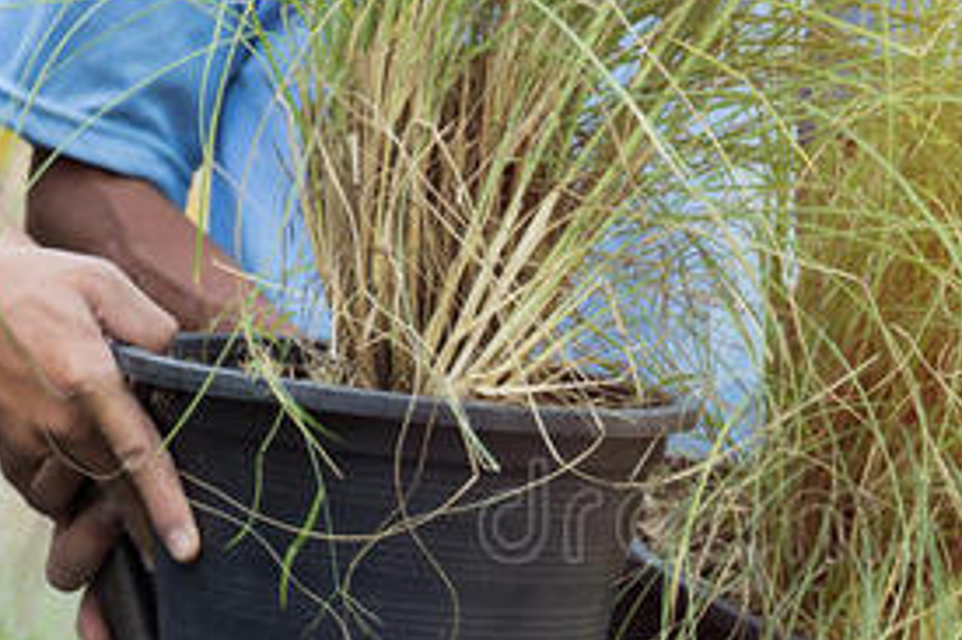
Query: From the camera, how far is the black plastic pot at [386, 582]? Tell me briefly.
Result: About 1.43 meters from the camera.
Query: What's the camera-distance offset of pixel [57, 211] beyond the pot rim at [386, 403]? Tell me briefly.
Result: Roughly 0.37 meters farther from the camera.
Query: Pixel [757, 106] — depth? Tell me briefly.
Result: 1.51 meters, roughly.
Query: Please tell me the depth of pixel [386, 501] as seen from the camera. Answer in a sentence.
Result: The depth is 1.41 meters.
